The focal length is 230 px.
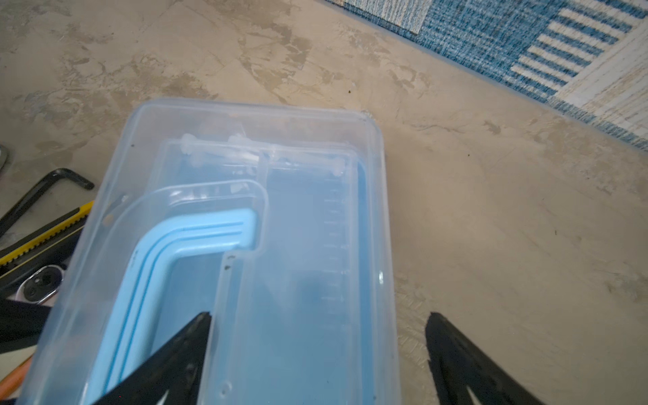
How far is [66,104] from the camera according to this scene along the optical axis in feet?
0.89

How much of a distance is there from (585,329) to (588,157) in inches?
7.65

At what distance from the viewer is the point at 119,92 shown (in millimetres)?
281

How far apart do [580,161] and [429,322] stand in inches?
13.43

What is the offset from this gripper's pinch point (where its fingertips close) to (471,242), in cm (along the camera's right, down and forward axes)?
(15.8, -0.9, 14.2)

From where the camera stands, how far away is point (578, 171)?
274 mm

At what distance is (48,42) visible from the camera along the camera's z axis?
0.999 ft

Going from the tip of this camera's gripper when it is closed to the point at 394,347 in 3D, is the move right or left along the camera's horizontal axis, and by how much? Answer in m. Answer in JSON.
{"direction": "right", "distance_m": 0.066}

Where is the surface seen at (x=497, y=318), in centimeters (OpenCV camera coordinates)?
(16.6, 10.4, 21.3)

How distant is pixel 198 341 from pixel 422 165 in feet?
0.85

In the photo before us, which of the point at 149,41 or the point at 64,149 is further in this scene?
the point at 149,41

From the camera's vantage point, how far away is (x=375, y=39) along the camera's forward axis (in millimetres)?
335

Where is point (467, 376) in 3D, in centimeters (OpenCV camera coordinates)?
(4.6, 5.2, 7.1)

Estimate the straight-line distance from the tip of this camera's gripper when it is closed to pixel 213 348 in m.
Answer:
0.14

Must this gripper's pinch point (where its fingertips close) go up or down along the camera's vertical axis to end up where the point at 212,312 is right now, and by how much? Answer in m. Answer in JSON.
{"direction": "down", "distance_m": 0.041}

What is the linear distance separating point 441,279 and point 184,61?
0.40 m

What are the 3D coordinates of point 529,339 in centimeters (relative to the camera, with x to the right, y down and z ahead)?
(19.1, 11.9, 20.8)

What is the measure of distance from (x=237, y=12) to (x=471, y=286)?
1.483 feet

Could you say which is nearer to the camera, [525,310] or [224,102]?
[525,310]

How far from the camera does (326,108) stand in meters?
0.28

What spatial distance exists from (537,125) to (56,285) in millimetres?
540

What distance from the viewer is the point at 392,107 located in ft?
0.96

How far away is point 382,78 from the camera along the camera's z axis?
31.0cm

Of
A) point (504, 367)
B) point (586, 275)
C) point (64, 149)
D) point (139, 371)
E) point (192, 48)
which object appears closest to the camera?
point (139, 371)

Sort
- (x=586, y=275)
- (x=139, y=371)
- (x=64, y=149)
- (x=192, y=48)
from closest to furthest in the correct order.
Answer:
(x=139, y=371) < (x=586, y=275) < (x=64, y=149) < (x=192, y=48)

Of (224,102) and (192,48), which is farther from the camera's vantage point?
(192,48)

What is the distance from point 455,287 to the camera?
0.723 feet
